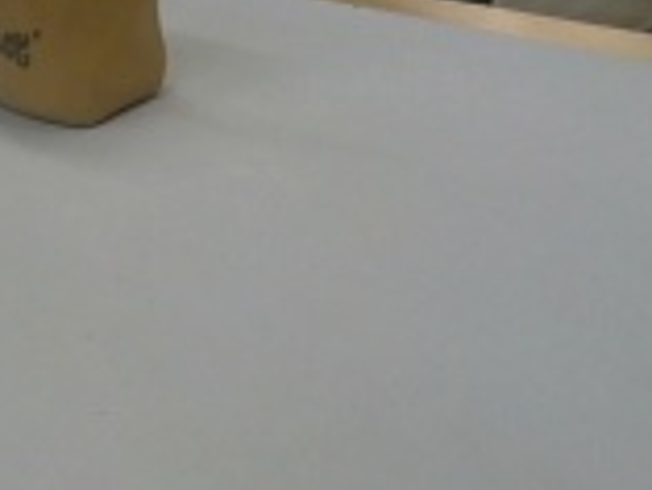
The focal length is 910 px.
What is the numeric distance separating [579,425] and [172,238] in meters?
0.136

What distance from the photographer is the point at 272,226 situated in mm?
297

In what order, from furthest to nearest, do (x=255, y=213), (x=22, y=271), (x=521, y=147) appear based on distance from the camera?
1. (x=521, y=147)
2. (x=255, y=213)
3. (x=22, y=271)

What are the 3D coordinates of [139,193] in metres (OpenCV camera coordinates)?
(-0.066, -0.018, 0.314)

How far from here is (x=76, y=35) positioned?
341 millimetres

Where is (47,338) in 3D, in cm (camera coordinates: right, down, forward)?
(-7.7, 2.6, 24.1)

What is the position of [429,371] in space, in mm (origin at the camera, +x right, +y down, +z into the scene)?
(26, 33, 235)

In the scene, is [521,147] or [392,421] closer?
[392,421]

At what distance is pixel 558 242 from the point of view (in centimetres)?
28.9

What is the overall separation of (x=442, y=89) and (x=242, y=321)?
0.186 m

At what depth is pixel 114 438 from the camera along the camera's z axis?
209 mm

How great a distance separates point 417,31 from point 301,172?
16.6 centimetres

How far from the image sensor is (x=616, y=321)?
0.832 feet

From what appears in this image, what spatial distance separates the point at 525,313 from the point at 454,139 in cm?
11.4

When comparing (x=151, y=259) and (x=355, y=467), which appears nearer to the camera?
(x=355, y=467)

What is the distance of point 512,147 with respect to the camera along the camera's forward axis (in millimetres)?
350

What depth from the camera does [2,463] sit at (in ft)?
0.658

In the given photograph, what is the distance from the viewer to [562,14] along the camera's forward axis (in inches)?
111.86

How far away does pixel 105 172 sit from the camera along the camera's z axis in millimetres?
328

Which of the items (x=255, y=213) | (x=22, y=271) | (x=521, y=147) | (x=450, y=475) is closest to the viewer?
(x=450, y=475)

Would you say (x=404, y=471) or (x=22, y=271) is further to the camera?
(x=22, y=271)

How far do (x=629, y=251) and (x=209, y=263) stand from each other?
4.97 inches

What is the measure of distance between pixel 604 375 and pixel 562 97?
186 mm
